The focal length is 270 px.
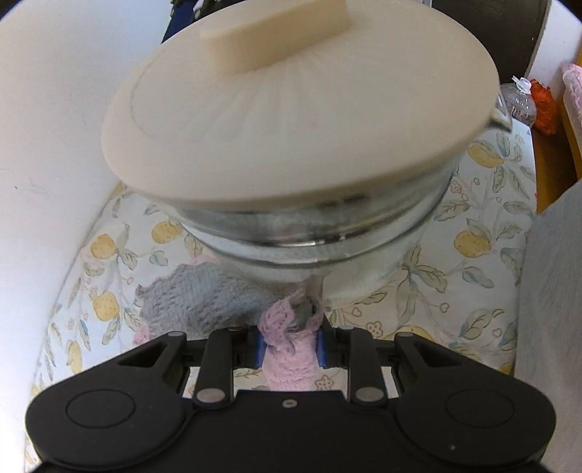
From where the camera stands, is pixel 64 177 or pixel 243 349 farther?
pixel 64 177

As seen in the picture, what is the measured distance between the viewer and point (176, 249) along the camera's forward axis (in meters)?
0.246

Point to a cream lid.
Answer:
(291, 109)

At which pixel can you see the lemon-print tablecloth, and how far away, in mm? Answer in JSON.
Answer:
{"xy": [455, 284], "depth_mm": 191}

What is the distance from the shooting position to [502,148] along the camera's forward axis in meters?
0.225

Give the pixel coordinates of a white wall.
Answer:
(47, 127)

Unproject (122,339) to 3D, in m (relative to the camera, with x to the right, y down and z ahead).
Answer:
(-0.168, 0.088, 0.223)

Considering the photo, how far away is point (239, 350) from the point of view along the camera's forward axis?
10.0cm

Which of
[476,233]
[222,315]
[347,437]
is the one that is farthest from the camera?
[476,233]

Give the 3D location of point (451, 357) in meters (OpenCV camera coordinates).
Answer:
(0.051, 0.034, 0.072)

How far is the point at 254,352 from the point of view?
0.339 ft

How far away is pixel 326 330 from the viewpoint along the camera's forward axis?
0.108m

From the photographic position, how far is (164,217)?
262 mm

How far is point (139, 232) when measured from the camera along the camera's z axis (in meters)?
0.263

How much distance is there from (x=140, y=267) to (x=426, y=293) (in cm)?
26.4

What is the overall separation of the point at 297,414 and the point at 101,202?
1.194ft

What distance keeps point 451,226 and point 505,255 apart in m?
0.063

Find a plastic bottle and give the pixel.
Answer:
[517, 102]

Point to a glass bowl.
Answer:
[302, 233]

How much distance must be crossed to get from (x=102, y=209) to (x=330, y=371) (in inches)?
13.22

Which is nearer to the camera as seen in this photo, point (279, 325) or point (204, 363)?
point (204, 363)

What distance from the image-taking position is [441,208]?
0.217 m
